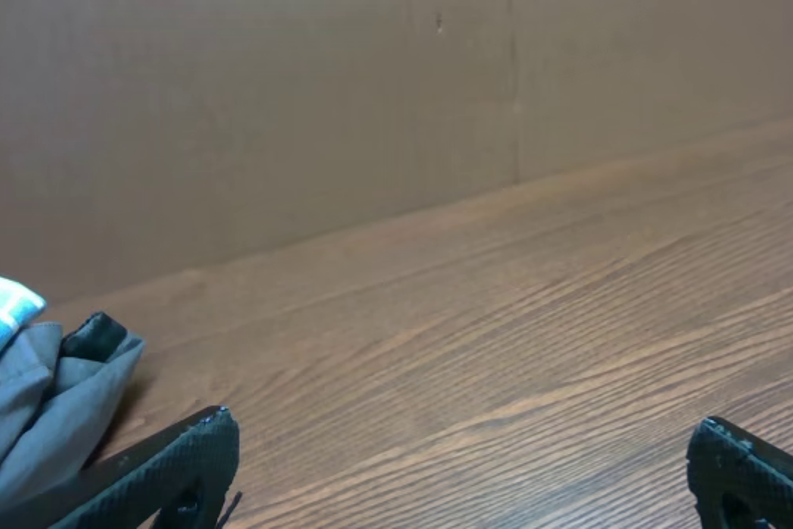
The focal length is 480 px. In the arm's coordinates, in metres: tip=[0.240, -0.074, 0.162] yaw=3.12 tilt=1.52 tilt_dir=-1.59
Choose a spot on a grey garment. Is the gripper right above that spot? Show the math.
Grey garment: pixel (62, 401)
Spot straight below the gripper: below the image
Gap right in the image ≈ -0.272 m
Gap up in the image ≈ 0.153 m
Image right, in the arm's axes = (cos(yaw), sin(yaw)) = (cos(3.12), sin(3.12)) = (-1.000, 0.022)
Image up, in the arm's axes = (-sin(yaw), cos(yaw)) = (-0.022, -1.000)
Move = gap right · image right + gap up · image up = -0.272 · (-1.000, 0.022) + 0.153 · (-0.022, -1.000) = (0.269, -0.159) m
Goal = tip + move = (0.240, -0.074) + (0.269, -0.159) = (0.509, -0.233) m
Length of the move = √(0.269² + (-0.159)²) = 0.312 m
Lined up (within 0.02 m)? 0.312 ≥ 0.02, so no
